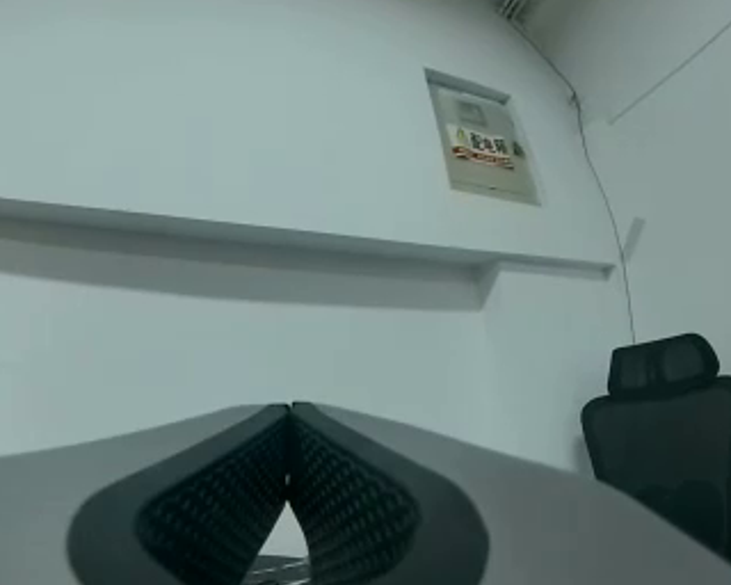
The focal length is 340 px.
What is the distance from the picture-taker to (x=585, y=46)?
1.360 meters

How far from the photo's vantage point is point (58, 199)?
0.566m

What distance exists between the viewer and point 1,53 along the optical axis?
514 millimetres

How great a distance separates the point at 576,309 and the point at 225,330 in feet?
3.924

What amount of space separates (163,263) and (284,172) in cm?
40.0

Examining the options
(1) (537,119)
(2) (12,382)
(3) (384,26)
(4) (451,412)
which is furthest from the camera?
(1) (537,119)

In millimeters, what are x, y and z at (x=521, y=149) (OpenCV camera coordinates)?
(652, -550, 1307)

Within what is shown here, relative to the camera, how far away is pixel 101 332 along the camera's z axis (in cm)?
69.7

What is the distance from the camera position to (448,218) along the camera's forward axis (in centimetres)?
100.1

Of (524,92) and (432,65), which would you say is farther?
(524,92)

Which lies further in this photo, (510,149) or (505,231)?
(510,149)

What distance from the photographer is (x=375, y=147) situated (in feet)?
3.140

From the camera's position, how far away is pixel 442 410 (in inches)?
40.89

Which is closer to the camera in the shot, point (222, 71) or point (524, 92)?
point (222, 71)

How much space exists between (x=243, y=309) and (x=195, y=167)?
0.383m

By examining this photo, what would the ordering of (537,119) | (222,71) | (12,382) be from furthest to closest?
(537,119) → (222,71) → (12,382)

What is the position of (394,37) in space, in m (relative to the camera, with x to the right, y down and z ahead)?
(0.153, -0.976, 1.141)

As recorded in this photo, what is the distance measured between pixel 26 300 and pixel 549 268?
161.4 cm

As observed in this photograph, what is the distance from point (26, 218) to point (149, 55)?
1.937 feet

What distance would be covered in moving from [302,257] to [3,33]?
125.9 cm

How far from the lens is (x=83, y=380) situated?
0.657m

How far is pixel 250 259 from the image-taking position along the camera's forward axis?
0.894 m

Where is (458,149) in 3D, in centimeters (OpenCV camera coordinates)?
(34.0, -48.9, 116.0)
